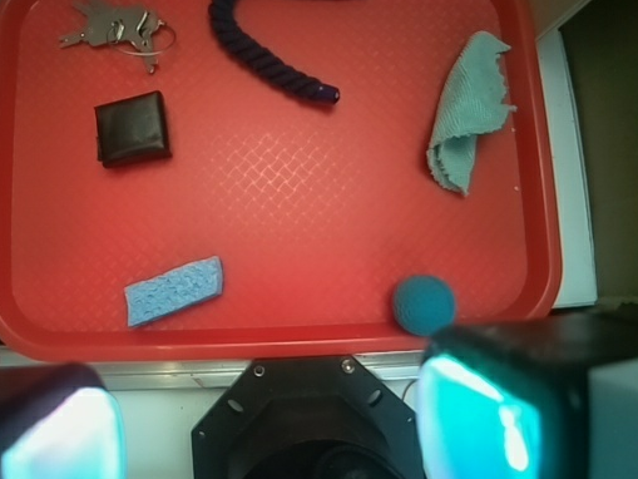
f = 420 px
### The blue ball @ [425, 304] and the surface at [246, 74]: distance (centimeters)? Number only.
20.8

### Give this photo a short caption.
Assorted small household items seen from above

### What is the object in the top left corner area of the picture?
A bunch of keys on a ring

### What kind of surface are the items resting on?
They are resting on a red plastic tray with a textured base.

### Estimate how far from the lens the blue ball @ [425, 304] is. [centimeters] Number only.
28.2

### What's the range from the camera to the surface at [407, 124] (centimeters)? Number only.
31.3

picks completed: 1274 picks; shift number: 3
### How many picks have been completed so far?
1274 picks

